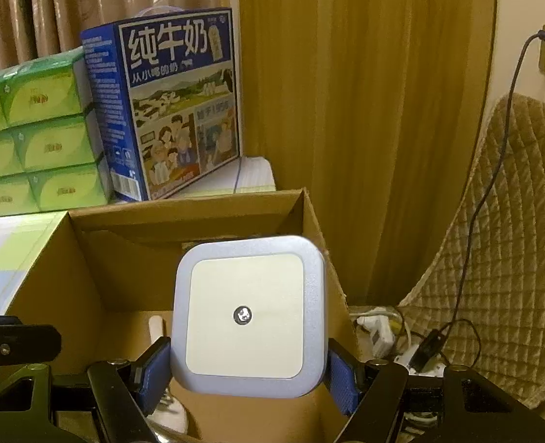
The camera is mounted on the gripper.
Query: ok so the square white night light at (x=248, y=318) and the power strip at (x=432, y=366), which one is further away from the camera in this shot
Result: power strip
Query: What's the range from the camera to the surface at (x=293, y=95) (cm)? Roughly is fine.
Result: 61
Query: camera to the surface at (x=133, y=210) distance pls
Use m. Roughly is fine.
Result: 0.29
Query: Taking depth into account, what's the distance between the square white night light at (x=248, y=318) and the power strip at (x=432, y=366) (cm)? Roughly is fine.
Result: 57
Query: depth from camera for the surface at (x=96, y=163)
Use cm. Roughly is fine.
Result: 49
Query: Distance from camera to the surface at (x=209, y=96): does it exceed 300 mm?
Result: yes
